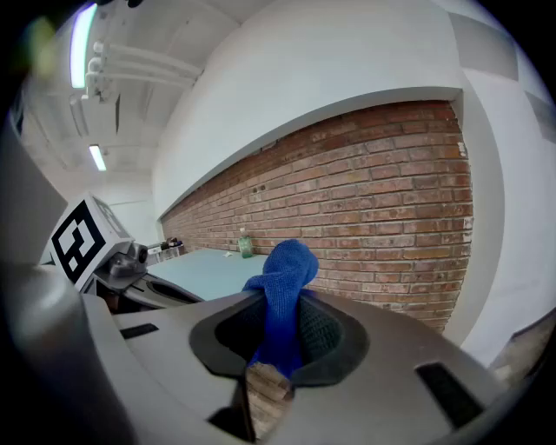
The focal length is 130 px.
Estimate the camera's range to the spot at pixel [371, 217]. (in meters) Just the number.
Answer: 0.513
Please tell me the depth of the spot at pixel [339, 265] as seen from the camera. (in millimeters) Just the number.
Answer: 626
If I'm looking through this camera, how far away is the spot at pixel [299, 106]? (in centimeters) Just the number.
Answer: 45.2
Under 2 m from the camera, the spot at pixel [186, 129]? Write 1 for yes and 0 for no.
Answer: 1
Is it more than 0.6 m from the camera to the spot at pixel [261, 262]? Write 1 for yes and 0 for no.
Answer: 1
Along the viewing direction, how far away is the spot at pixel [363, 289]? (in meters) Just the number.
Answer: 0.568
